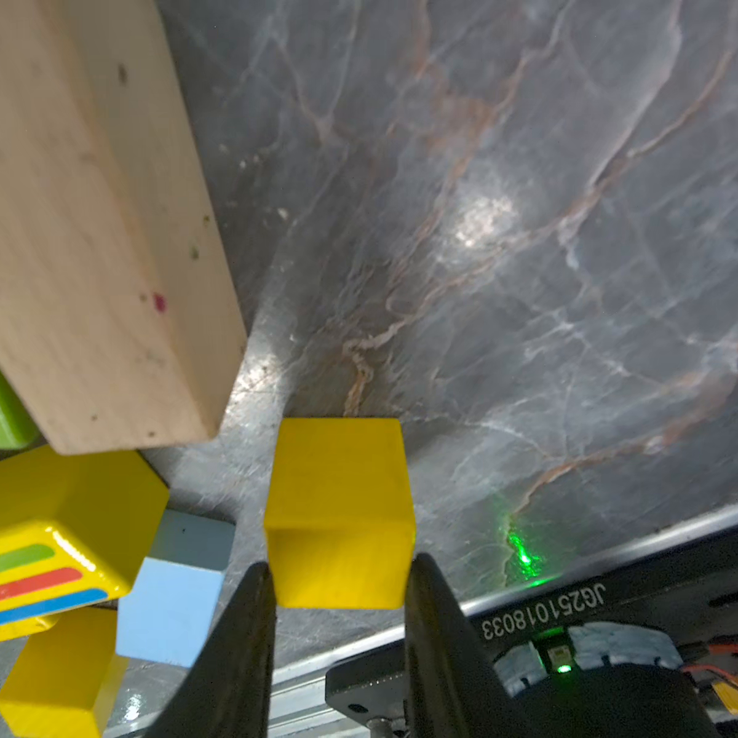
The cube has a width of 3 cm.
